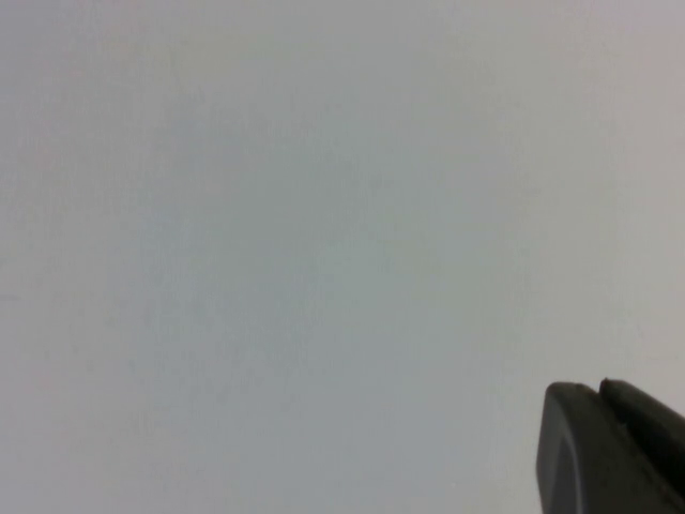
how far away is the point at (186,205) from the camera in this shot
Measure in inches.
17.1
What distance separates the point at (69,424) from the camera? Measure in inches.
17.6
How far away does the point at (102,167) sit from the point where this was shot? Measure in inches.
16.9
Tell me how far it is between the point at (109,103) and the point at (69,424). Measure in inches.
8.6
how far is it the point at (303,457) to the point at (102,167)
Measure in inches.
9.3
